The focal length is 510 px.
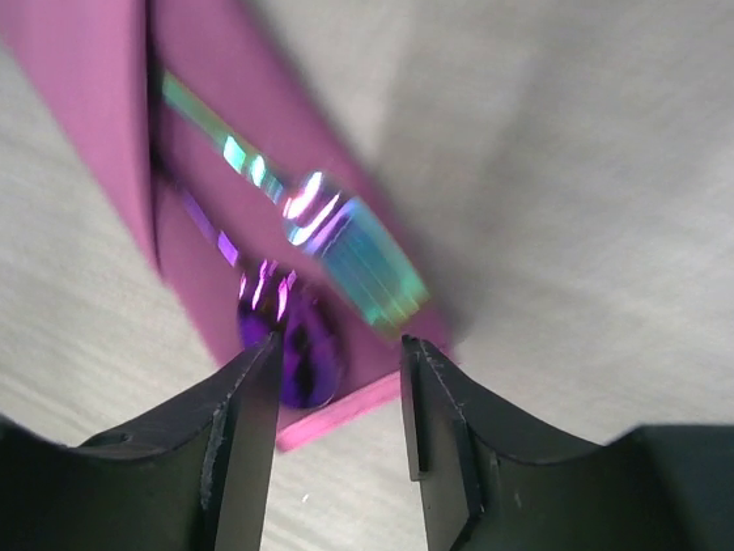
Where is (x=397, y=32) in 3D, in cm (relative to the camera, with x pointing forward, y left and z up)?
(15.4, -0.9, 7.2)

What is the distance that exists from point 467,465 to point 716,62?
12.6cm

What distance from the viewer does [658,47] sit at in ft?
0.447

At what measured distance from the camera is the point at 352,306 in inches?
6.81

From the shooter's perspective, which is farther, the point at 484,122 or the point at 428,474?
the point at 484,122

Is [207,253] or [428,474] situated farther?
[207,253]

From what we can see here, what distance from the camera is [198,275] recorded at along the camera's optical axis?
0.625ft

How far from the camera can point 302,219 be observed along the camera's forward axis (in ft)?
0.558

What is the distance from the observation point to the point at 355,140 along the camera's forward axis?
0.554 ft

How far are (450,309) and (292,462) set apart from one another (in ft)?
0.349

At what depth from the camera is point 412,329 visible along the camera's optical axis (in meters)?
0.168

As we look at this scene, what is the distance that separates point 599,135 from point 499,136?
0.028m

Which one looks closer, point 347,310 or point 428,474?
point 428,474

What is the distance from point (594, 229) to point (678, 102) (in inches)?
1.54

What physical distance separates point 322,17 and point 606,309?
0.127m

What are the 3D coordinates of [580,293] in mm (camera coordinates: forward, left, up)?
(163, -67, -6)

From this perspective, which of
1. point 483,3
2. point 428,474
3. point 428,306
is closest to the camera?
point 428,474

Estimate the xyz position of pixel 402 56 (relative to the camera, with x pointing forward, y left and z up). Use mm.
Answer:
(156, -11, 66)

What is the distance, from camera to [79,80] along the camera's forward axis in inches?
6.62

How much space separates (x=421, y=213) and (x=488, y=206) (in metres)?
0.022

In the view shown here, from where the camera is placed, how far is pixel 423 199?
168 mm

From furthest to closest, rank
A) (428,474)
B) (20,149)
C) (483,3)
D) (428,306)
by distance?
(20,149) > (428,306) > (483,3) > (428,474)

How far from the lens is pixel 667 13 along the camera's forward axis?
13.3cm
